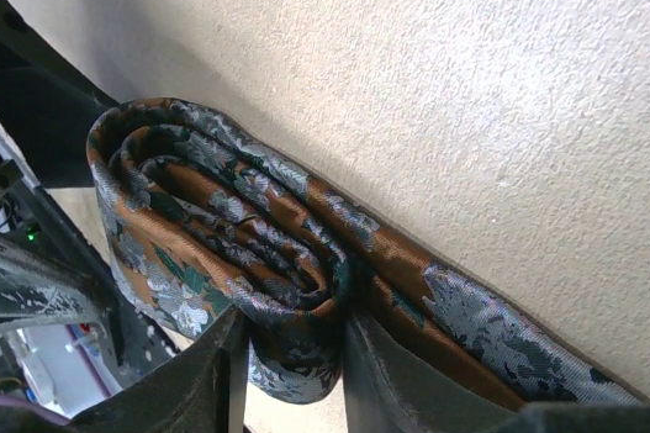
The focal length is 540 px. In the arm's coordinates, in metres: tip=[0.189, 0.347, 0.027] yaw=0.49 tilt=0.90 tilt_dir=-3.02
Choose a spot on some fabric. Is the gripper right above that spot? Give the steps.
Fabric: pixel (234, 232)
Spot straight below the gripper: (339, 287)
Error right in the picture ~ -0.018 m
Error up in the picture ~ 0.020 m
Picture right, in the arm's axes = (cos(yaw), sin(yaw)) = (cos(0.49), sin(0.49)) = (0.882, 0.471)
Picture up, in the arm's axes = (-sin(yaw), cos(yaw)) = (-0.471, 0.882)
Move = error right * picture right + error up * picture up = -0.018 * (0.882, 0.471) + 0.020 * (-0.471, 0.882) = (-0.025, 0.009) m
New position = tip + move = (0.189, 0.347) + (-0.025, 0.009) = (0.164, 0.356) m
Distance to move = sqrt((-0.025)**2 + 0.009**2) = 0.027 m
Lined up (within 0.02 m)? 0.027 >= 0.02, so no
